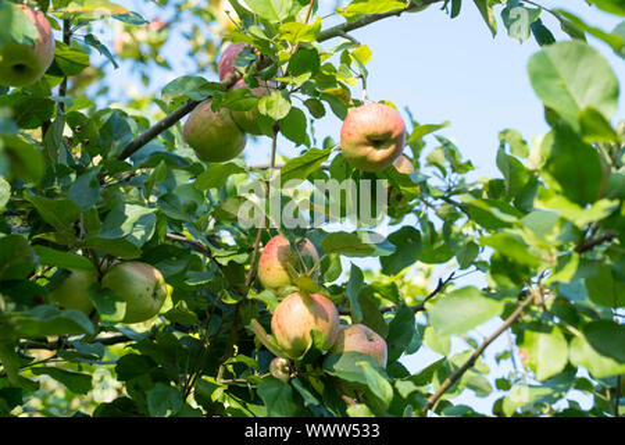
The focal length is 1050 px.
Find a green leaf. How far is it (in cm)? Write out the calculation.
Location: (574, 79)
Endpoints: (531, 57), (615, 104)
Size in pixels = sqrt((615 - 531)^2 + (104 - 57)^2) = 96 px
Real size: about 7.6 cm
Depth = focal length * real size / size in pixels = 1050 * 7.6 / 96 = 83.1 cm
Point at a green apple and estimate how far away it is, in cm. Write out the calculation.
Location: (372, 136)
Endpoints: (359, 168), (385, 104)
Size in pixels = sqrt((385 - 359)^2 + (168 - 104)^2) = 69 px
Real size: about 7.7 cm
Depth = focal length * real size / size in pixels = 1050 * 7.7 / 69 = 117.2 cm
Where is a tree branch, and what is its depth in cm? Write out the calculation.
Location: (479, 352)
Endpoints: (424, 413), (538, 288)
Size in pixels = sqrt((538 - 424)^2 + (413 - 288)^2) = 169 px
Real size: about 15.0 cm
Depth = focal length * real size / size in pixels = 1050 * 15.0 / 169 = 93.2 cm
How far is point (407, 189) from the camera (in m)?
1.276
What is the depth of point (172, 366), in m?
1.200
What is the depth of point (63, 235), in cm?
107.5
